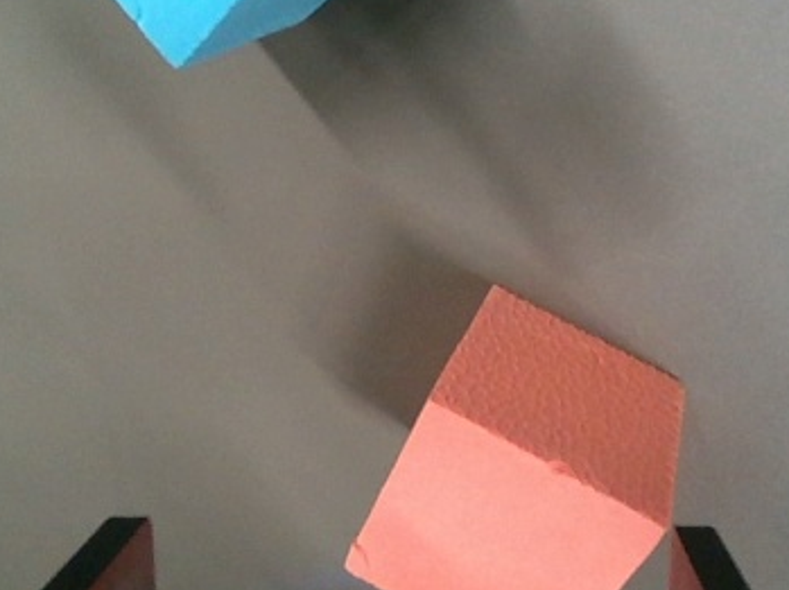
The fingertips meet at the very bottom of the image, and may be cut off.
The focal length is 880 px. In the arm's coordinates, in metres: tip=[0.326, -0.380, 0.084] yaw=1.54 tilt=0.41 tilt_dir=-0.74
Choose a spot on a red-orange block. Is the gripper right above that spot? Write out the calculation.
Red-orange block: pixel (523, 505)
Where the gripper would land: (466, 453)
Error right in the picture ~ 0.013 m
Error up in the picture ~ -0.012 m
Picture right, in the arm's axes = (cos(yaw), sin(yaw)) = (cos(1.54), sin(1.54)) = (0.031, 1.000)
Picture up, in the arm's axes = (-sin(yaw), cos(yaw)) = (-1.000, 0.031)
Move = error right * picture right + error up * picture up = 0.013 * (0.031, 1.000) + (-0.012) * (-1.000, 0.031) = (0.012, 0.013) m
Goal = tip + move = (0.326, -0.380) + (0.012, 0.013) = (0.338, -0.367) m
Distance to move = sqrt(0.012**2 + 0.013**2) = 0.018 m
Lined up (within 0.02 m)? 0.018 < 0.02, so yes
